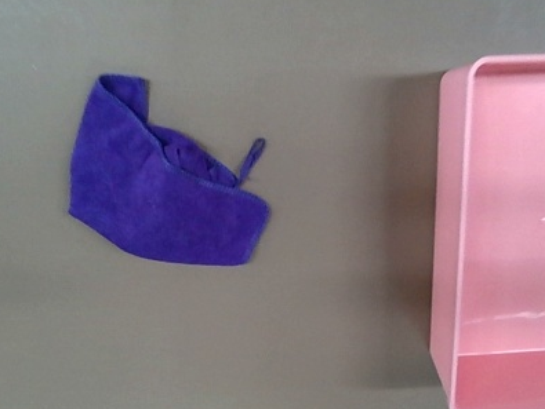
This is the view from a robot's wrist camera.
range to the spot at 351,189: 0.526m.
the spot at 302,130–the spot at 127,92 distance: 0.164m.
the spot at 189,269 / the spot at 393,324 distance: 0.224m.
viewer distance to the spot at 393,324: 0.560m.
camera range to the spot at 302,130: 0.512m.
